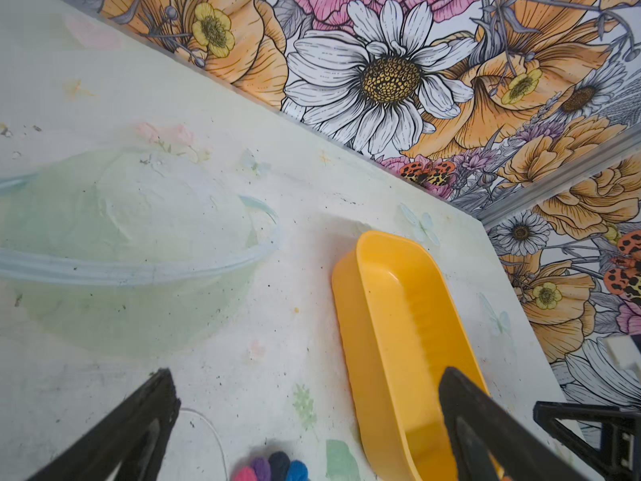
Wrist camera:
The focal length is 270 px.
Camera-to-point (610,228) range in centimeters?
approx. 65.5 centimeters

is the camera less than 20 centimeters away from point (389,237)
no

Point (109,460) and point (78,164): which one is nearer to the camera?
point (109,460)

